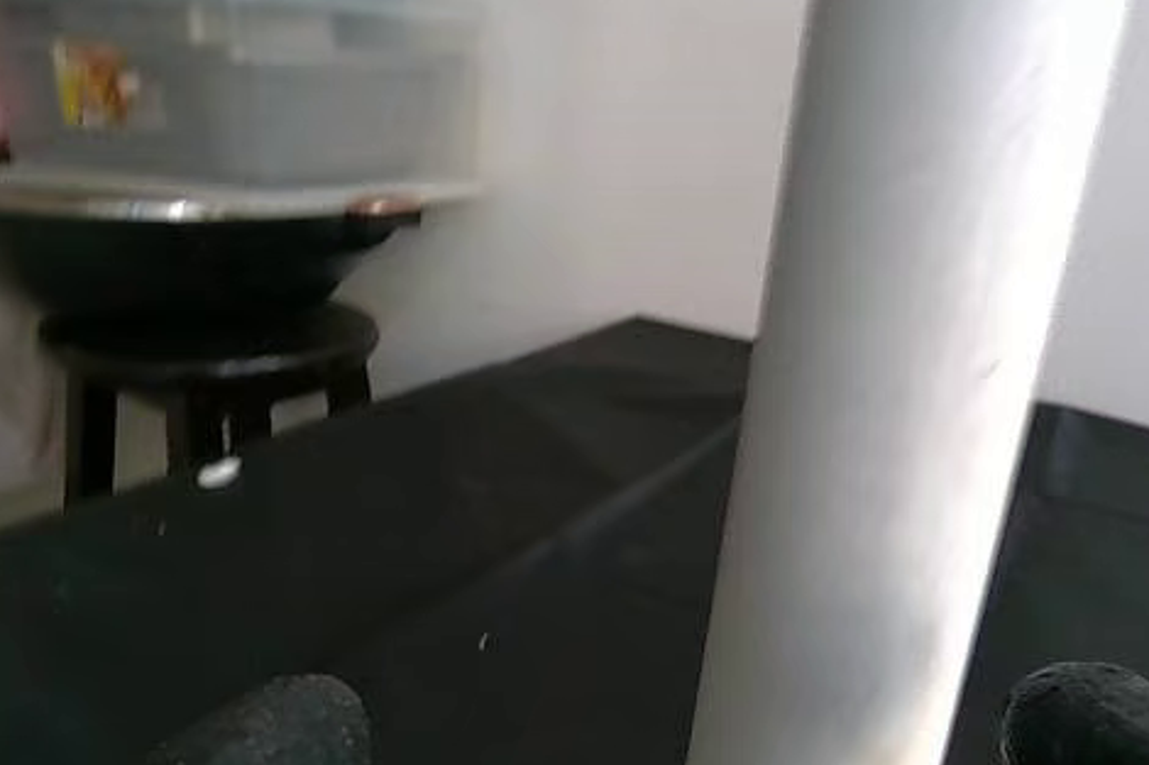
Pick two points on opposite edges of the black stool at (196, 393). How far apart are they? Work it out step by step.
Physical span ≈ 25.3 cm
Edge pixels: (66, 412), (368, 369)
Span in the image = √((368 - 66)² + (412 - 369)²) = 305 px
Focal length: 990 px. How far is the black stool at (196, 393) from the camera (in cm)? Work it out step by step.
Distance from the camera = focal length · physical span / span in the image = 990 · 25.3 / 305 = 82.1 cm
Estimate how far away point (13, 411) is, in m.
0.928
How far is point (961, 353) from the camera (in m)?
0.096
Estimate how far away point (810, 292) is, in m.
0.099
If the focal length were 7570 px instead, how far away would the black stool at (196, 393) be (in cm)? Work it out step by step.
Distance from the camera = focal length · physical span / span in the image = 7570 · 25.3 / 305 = 627.9 cm
